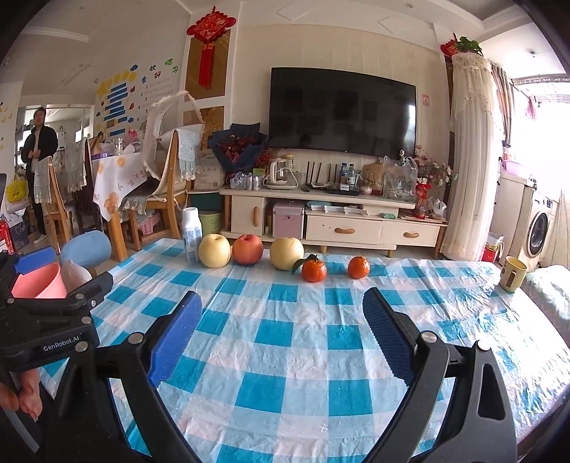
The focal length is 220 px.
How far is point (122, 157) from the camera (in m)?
1.152
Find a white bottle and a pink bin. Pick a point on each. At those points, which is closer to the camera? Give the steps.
White bottle: at (191, 220), depth ≈ 49.2 cm
Pink bin: at (288, 214), depth ≈ 150.2 cm
Comparison: 49.2 < 150.2
Closer to the camera: white bottle
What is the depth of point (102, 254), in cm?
67.0
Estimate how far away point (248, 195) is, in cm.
151.4
